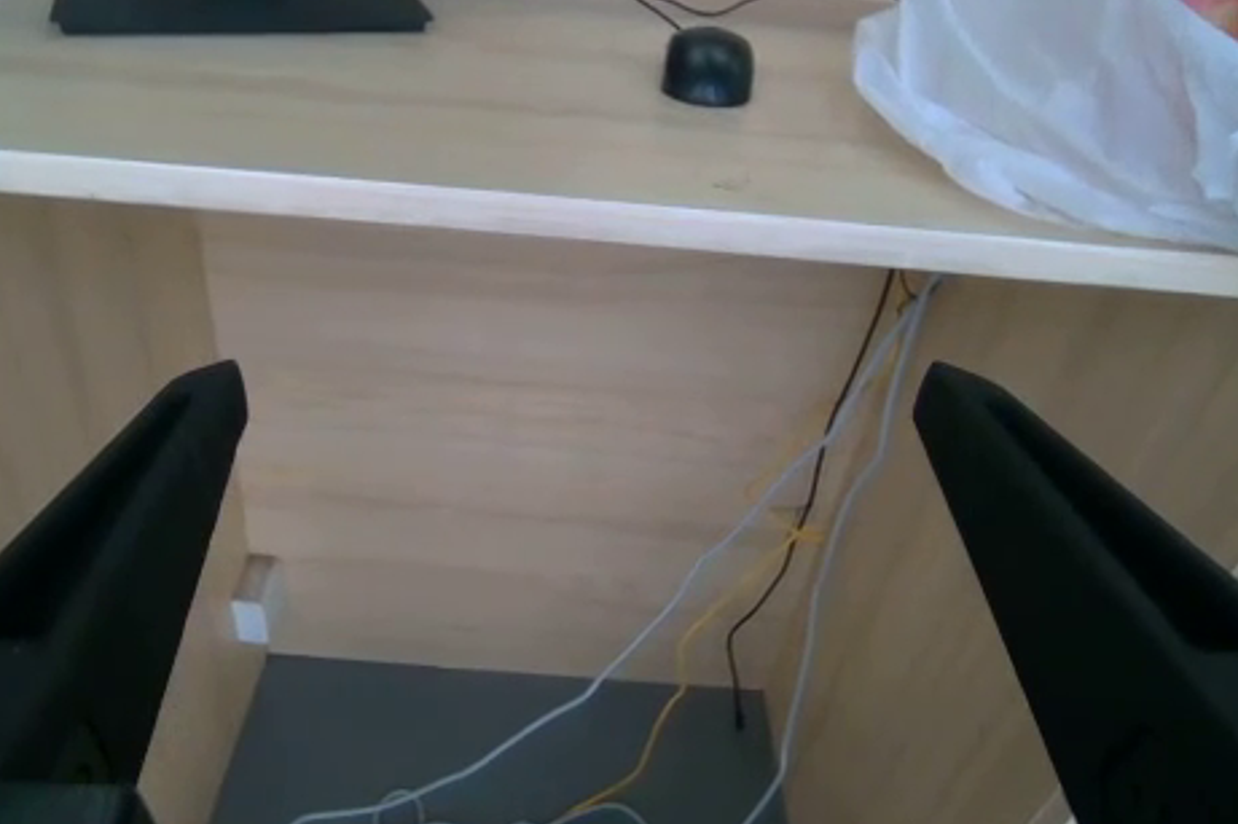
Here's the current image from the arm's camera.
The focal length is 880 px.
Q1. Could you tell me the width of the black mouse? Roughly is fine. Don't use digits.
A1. Fifty millimetres

